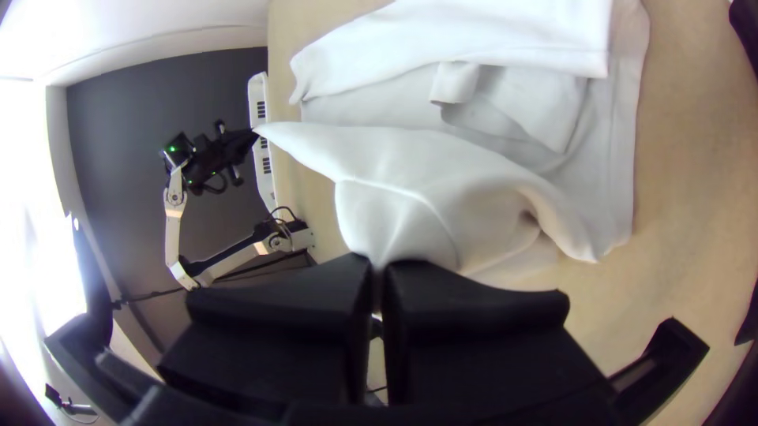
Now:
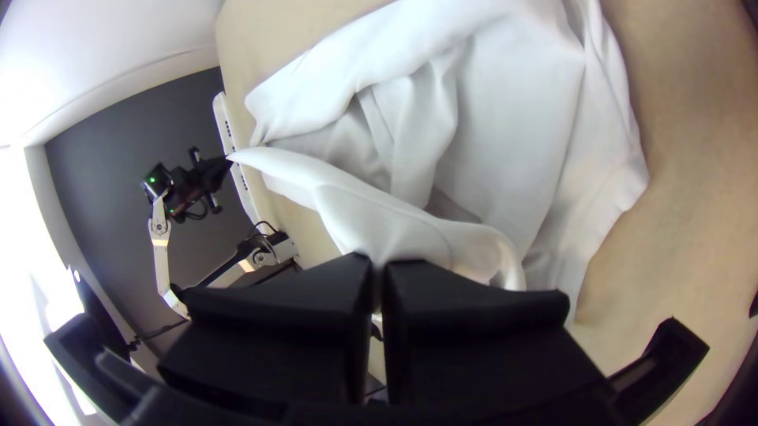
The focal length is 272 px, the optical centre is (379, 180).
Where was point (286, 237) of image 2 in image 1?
[305, 226]
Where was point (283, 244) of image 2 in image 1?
[302, 233]
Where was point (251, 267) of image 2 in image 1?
[265, 250]
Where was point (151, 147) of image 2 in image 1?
[177, 113]
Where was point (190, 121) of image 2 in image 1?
[222, 95]
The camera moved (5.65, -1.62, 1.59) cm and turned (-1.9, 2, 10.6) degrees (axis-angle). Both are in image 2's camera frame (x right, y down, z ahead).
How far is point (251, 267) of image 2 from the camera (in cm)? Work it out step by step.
In image 1: (265, 250)
Lens distortion: too large to triangulate
Estimated depth ≈ 62.5 cm
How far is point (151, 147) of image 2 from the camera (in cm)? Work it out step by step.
In image 1: (177, 113)
Lens distortion: too large to triangulate
Estimated depth ≈ 120.2 cm
